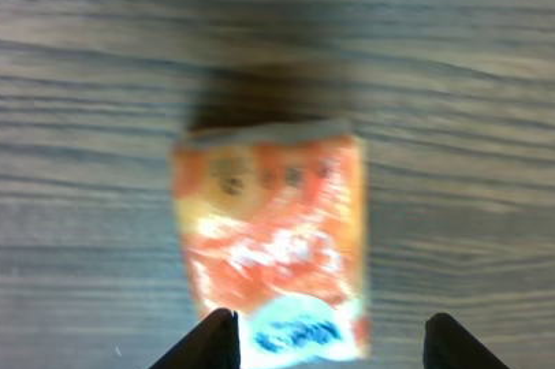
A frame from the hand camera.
The orange-and-white snack packet — how wide is it in reality?
Options: 2.0 inches | 3.9 inches
Answer: 2.0 inches
Let me know the depth of the orange-and-white snack packet.
Options: 4.6 inches | 6.8 inches | 15.0 inches | 10.1 inches
Answer: 4.6 inches
How long is the orange-and-white snack packet physically?
Options: 1.8 inches | 2.9 inches
Answer: 2.9 inches
